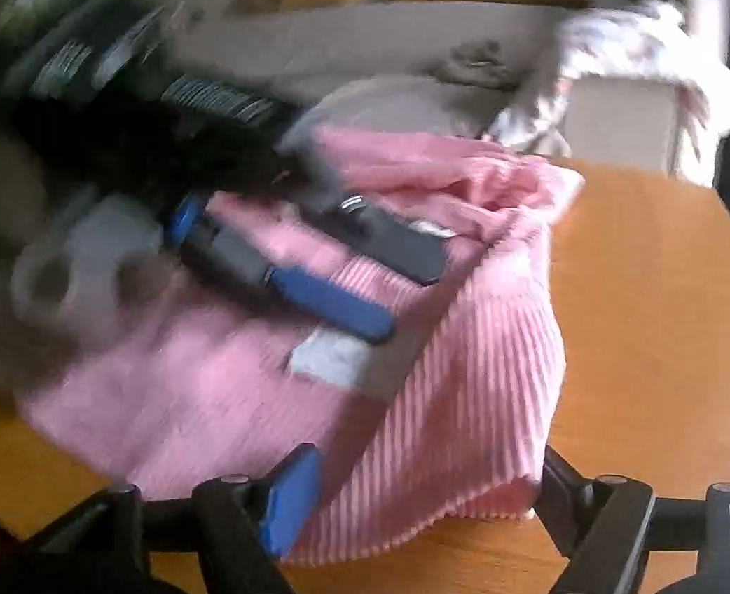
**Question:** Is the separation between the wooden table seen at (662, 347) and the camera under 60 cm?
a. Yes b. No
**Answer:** a

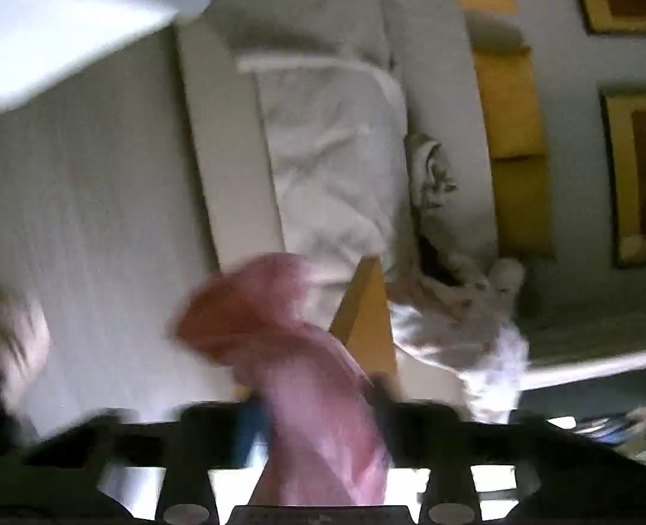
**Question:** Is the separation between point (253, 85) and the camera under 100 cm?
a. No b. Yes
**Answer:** b

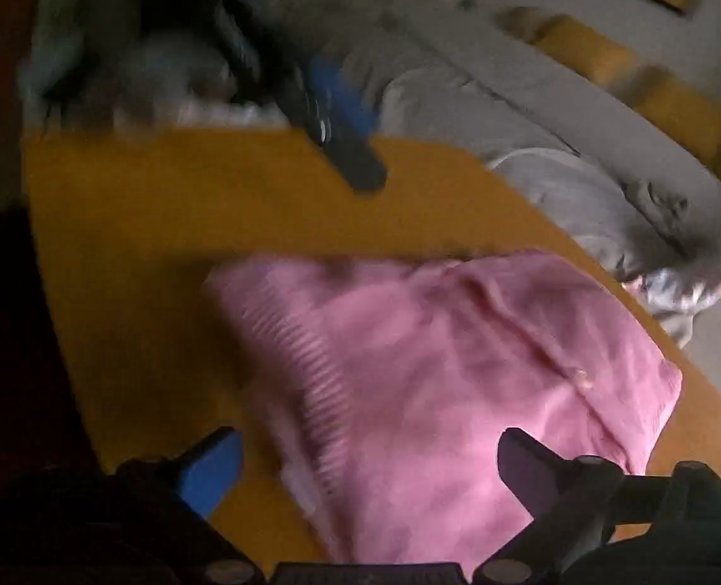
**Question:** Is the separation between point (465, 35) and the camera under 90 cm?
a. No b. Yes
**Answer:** a

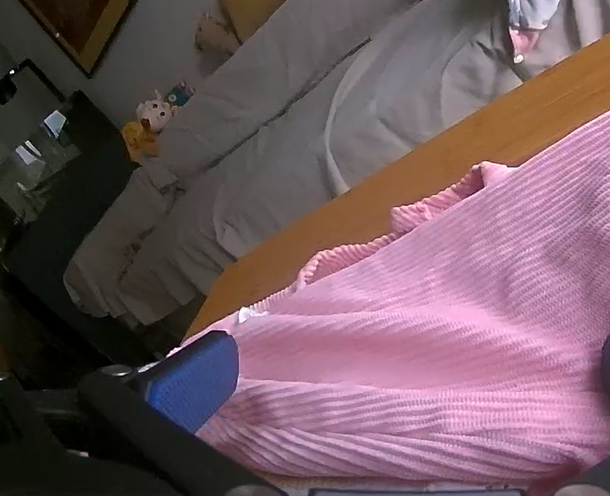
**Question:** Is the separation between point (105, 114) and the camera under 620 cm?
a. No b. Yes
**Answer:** b

